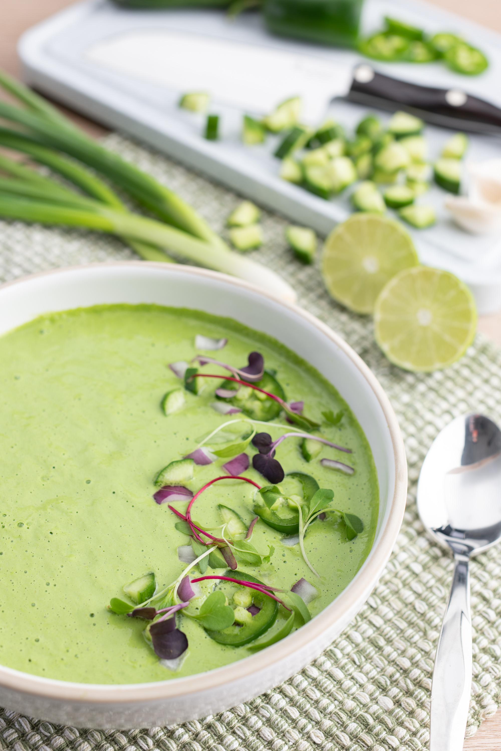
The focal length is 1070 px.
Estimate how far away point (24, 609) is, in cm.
37.0
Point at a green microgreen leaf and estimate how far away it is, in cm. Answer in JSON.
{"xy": [275, 634], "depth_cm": 36.1}
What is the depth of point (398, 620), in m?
0.411
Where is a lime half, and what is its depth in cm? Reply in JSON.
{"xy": [424, 319], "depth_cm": 49.6}
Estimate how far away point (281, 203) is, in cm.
58.6
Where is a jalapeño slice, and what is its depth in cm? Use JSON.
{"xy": [250, 621], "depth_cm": 36.9}
